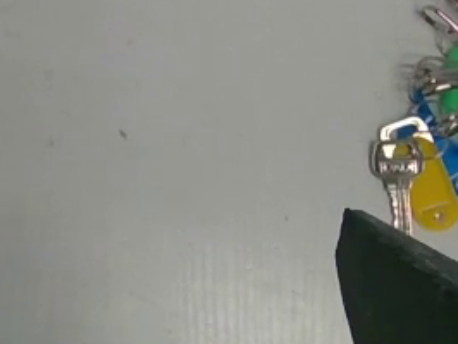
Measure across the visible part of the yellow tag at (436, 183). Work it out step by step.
True span ≈ 4.0 cm
Opposite edges: (436, 148), (436, 229)
Span in pixels = 229 − 148 = 81 px
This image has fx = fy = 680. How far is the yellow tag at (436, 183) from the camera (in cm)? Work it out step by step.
Distance = focal length × true span / span in pixels = 680 × 4.0 / 81 = 33.6 cm
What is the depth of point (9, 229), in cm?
31.7
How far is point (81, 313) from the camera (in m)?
0.311
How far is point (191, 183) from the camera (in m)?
0.330
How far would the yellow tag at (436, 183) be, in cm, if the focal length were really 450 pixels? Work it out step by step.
Distance = focal length × true span / span in pixels = 450 × 4.0 / 81 = 22.2 cm
